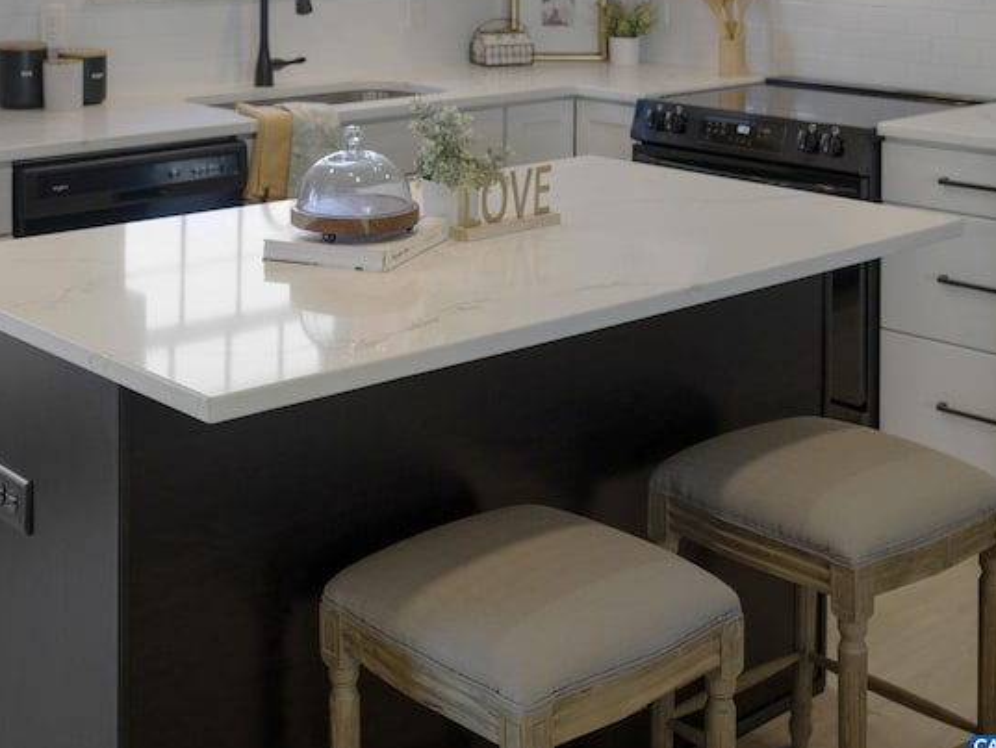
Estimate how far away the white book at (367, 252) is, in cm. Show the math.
Edge pixels: (262, 253), (448, 237)
True span: about 30.3 cm
Span in pixels = sqrt((448 - 262)^2 + (253 - 237)^2) = 187 px
Focal length: about 1740 px
Depth = focal length * true span / span in pixels = 1740 * 30.3 / 187 = 281.9 cm
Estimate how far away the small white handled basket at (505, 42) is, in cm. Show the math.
Edge pixels: (469, 47), (534, 47)
True span: about 21.8 cm
Span in pixels = 534 - 469 = 65 px
Depth = focal length * true span / span in pixels = 1740 * 21.8 / 65 = 583.6 cm
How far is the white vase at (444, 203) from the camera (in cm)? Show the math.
Edge pixels: (417, 197), (478, 211)
True span: about 10.9 cm
Span in pixels = sqrt((478 - 417)^2 + (211 - 197)^2) = 63 px
Depth = focal length * true span / span in pixels = 1740 * 10.9 / 63 = 301.0 cm
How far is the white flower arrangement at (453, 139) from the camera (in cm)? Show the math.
Edge pixels: (416, 152), (509, 152)
True span: about 15.9 cm
Span in pixels = 509 - 416 = 93 px
Depth = focal length * true span / span in pixels = 1740 * 15.9 / 93 = 297.5 cm
